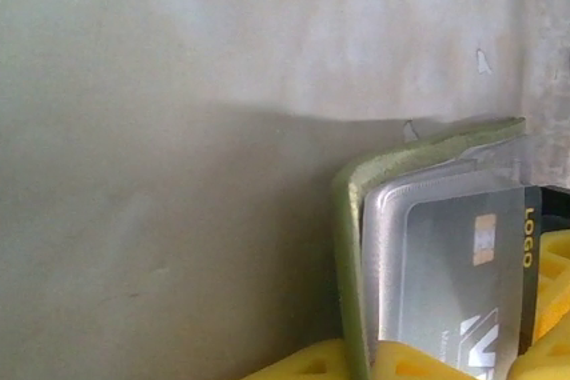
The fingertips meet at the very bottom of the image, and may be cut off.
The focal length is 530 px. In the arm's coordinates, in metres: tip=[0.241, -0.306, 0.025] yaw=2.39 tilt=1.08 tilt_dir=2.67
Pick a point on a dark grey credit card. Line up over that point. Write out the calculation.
Dark grey credit card: pixel (465, 276)
Going straight down, the gripper lands at: (307, 355)
Offset right in the image ≈ 0.023 m
Offset up in the image ≈ 0.012 m
Image right, in the arm's axes = (cos(yaw), sin(yaw)) = (cos(2.39), sin(2.39)) = (-0.731, 0.683)
Image up, in the arm's axes = (-sin(yaw), cos(yaw)) = (-0.683, -0.731)
Move = offset right * image right + offset up * image up = 0.023 * (-0.731, 0.683) + 0.012 * (-0.683, -0.731) = (-0.025, 0.007) m
New position = tip + move = (0.241, -0.306) + (-0.025, 0.007) = (0.216, -0.299) m
Distance to move = sqrt((-0.025)^2 + 0.007^2) = 0.026 m
Lined up to begin with (within 0.02 m)? 0.026 >= 0.02, so no
